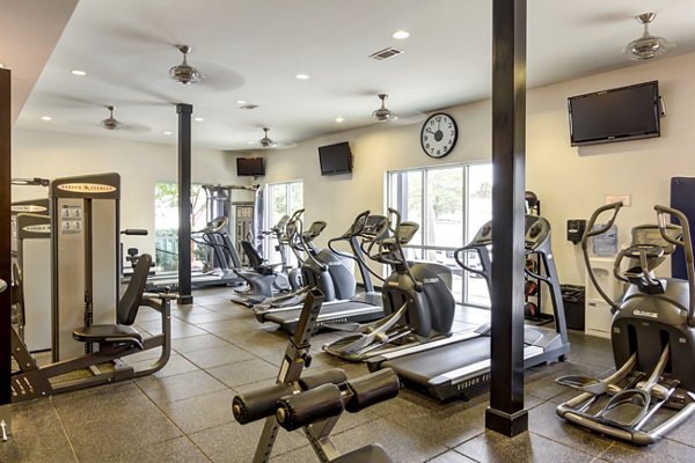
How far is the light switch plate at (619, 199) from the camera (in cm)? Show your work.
Edge pixels: (605, 200), (631, 200)
Physical size ~ 30.9 cm
Apparent size = 631 - 605 = 26 px
Focal length ~ 450 px
Depth = focal length * physical size / apparent size = 450 * 30.9 / 26 = 534.8 cm
